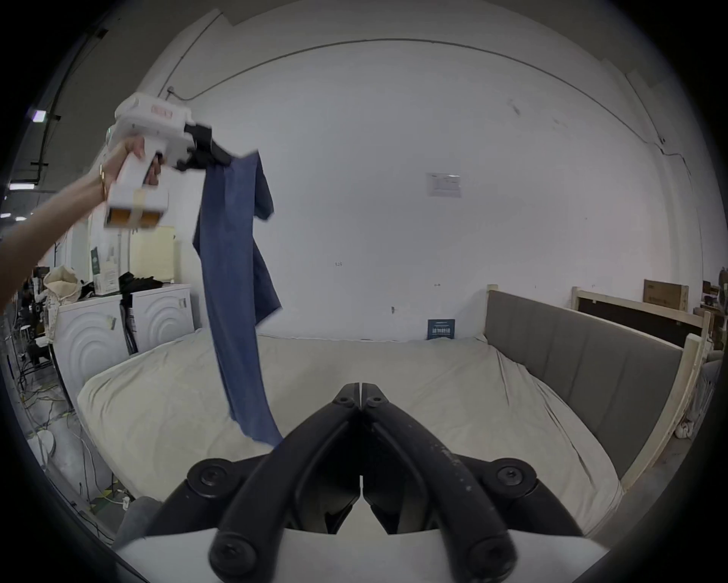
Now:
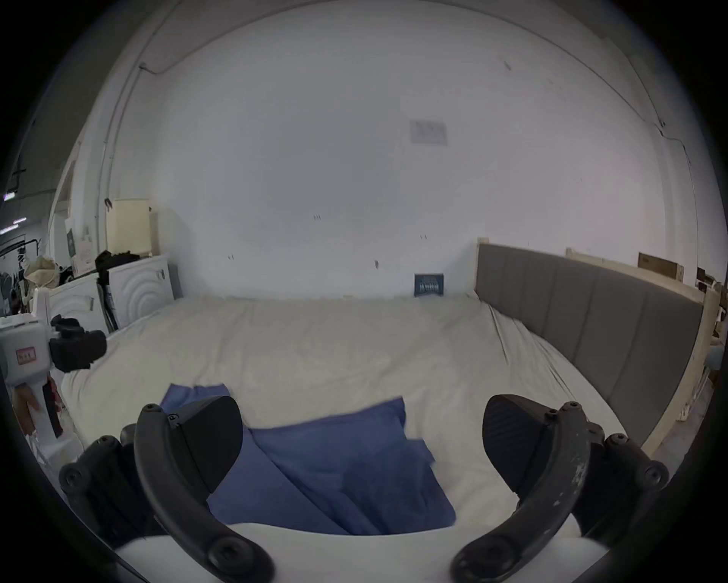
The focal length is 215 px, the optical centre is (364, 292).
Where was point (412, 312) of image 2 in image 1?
[426, 356]
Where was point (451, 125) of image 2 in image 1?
[463, 175]
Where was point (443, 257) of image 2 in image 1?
[454, 303]
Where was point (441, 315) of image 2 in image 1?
[452, 360]
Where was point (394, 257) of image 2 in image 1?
[409, 303]
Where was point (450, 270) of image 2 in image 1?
[461, 315]
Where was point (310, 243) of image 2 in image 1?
[331, 287]
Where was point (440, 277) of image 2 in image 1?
[452, 321]
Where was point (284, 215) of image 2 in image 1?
[307, 258]
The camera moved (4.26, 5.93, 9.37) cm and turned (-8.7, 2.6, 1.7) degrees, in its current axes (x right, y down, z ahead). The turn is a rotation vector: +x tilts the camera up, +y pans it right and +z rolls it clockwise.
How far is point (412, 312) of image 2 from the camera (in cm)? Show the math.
Match in image 1: (426, 356)
Lens distortion: small
With the camera's turn undone = (426, 356) rotated by (8.7, -2.6, -1.7) degrees = (415, 320)
Parallax in y = 320 - 312 = 8 px, too small to triangulate
Depth: about 91.6 cm
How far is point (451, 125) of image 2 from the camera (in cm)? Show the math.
Match in image 1: (463, 175)
Lens distortion: too large to triangulate
Depth: about 96.0 cm
